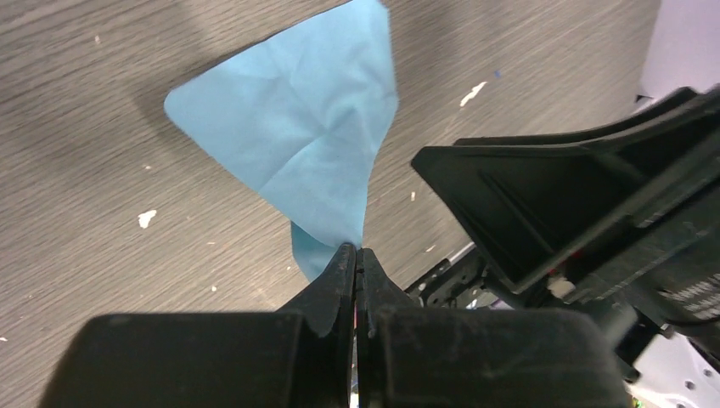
Compute the depth of the light blue cloth at (298, 144) in camera coordinates. [centimeters] 20.4cm
depth from camera for pixel (156, 111)
[centimeters] 16.5cm
pixel (537, 229) or pixel (673, 159) nearer to camera pixel (673, 159)
Estimate how far the light blue cloth at (298, 144) lies from pixel (595, 66) in the physical scene. [centimeters] 33.3cm
Can you tell how far pixel (255, 58) is from the camera in centimeters? 17.7cm
Say the depth of pixel (595, 66). [centimeters] 36.5cm
Measure the straight-line distance from pixel (537, 229) to pixel (156, 111). [centimeters] 17.6cm
